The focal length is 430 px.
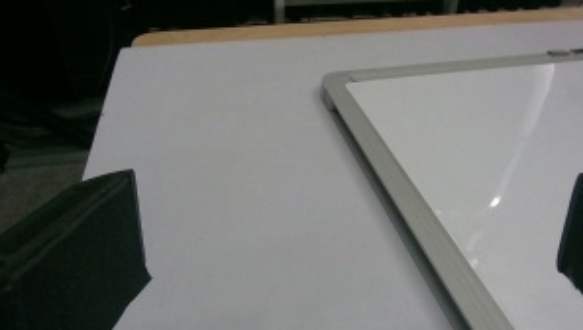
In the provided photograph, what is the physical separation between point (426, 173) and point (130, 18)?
1.76 m

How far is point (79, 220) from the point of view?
0.223 feet

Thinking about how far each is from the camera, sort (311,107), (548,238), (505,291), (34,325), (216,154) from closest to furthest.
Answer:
(34,325) < (505,291) < (548,238) < (216,154) < (311,107)

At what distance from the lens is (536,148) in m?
0.27

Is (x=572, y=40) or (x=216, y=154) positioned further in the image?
(x=572, y=40)

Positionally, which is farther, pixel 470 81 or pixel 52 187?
pixel 52 187

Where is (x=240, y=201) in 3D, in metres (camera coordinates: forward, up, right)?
(0.246, -0.021, -0.029)

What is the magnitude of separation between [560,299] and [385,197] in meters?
0.10

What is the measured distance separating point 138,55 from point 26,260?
1.261ft

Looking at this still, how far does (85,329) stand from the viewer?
6.9 cm

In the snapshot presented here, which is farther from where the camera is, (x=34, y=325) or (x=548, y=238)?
(x=548, y=238)

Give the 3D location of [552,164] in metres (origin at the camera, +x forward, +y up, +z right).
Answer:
(0.253, 0.001, 0.160)

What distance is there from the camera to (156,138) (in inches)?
11.80

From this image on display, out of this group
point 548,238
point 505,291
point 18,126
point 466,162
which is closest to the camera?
point 505,291

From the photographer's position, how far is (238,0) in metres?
1.77

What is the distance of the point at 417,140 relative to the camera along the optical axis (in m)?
0.27

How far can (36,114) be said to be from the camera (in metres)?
1.27

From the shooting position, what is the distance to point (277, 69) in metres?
0.38

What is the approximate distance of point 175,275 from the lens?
0.674ft

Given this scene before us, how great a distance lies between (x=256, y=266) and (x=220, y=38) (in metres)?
0.33

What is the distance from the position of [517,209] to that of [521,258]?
3.5 cm

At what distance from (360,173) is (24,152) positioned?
1.43 m

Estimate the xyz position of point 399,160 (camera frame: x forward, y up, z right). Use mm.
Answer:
(259, 3, 66)
